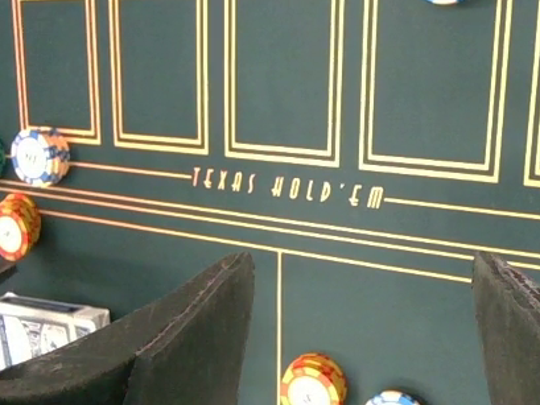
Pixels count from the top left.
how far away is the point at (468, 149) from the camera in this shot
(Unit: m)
roughly 0.290 meters
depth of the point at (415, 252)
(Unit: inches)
roughly 12.4 inches
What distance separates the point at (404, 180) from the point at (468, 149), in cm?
roughly 3.9 centimeters
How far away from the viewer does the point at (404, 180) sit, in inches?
roughly 12.2 inches
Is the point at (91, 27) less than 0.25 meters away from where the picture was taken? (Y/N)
N
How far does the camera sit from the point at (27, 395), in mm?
roughly 61 millimeters
